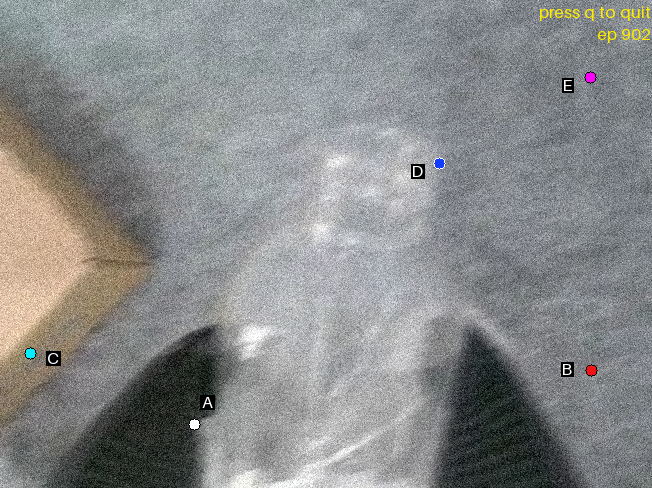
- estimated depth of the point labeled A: 11 cm
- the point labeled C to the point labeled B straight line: 24 cm
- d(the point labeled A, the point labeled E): 24 cm
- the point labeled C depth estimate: 28 cm
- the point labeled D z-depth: 28 cm
